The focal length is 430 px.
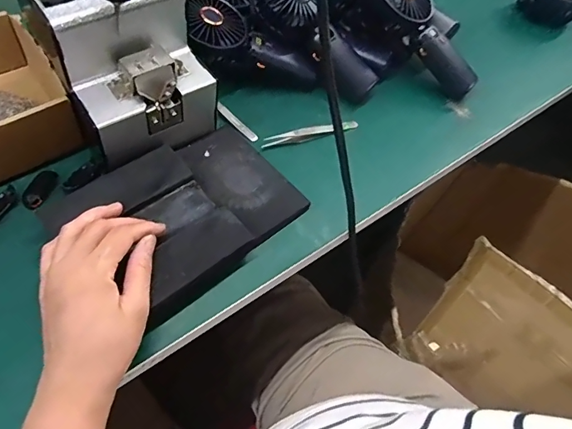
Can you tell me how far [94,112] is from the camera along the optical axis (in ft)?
1.178

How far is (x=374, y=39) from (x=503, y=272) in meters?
0.342

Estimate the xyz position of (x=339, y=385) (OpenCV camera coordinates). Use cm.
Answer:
(5.9, 19.8, 53.0)

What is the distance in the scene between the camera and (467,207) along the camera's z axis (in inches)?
38.48

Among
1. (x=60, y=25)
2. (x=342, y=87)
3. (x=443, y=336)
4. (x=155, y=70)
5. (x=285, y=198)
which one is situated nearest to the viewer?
(x=60, y=25)

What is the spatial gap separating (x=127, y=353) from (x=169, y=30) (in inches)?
12.21

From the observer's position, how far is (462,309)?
62.9cm

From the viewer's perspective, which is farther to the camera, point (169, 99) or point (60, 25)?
point (169, 99)

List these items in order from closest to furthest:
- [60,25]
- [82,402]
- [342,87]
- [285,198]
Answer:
[82,402]
[60,25]
[285,198]
[342,87]

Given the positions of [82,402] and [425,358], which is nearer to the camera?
[82,402]

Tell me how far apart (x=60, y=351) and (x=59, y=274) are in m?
0.052

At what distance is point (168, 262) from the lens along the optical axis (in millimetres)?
344

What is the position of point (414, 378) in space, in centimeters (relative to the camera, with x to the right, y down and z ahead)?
(14.9, 19.3, 54.8)

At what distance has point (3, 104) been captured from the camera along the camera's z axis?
415mm

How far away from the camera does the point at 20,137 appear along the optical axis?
385 mm

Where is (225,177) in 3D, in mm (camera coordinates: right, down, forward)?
(-62, -37, 426)

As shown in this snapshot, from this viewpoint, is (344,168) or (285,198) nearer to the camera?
(344,168)

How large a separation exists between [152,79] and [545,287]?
19.88 inches

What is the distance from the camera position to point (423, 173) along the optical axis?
107.3cm

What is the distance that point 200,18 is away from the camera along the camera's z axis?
0.450 meters

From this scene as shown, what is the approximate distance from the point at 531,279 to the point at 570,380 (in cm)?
11.3

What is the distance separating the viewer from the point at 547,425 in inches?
9.59

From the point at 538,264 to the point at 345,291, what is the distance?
412 millimetres
